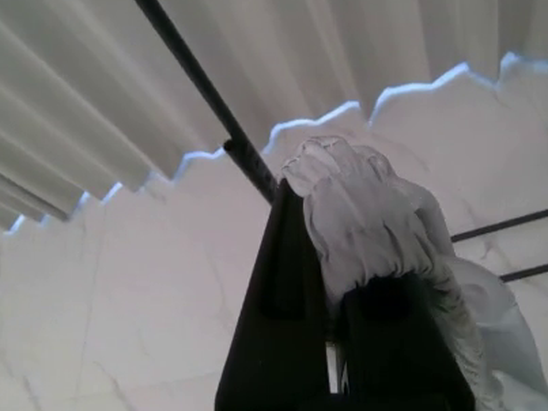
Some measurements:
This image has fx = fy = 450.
[request] Give me the depth of pixel <276, 42>.
[reply] 4.3 ft.
[request] Camera distance of pixel <240, 225>?
[reply] 5.0 ft.
[request] Check whether the distance from the camera to pixel <87, 379> is below 9.5 ft. (yes/no)
[reply] Yes.
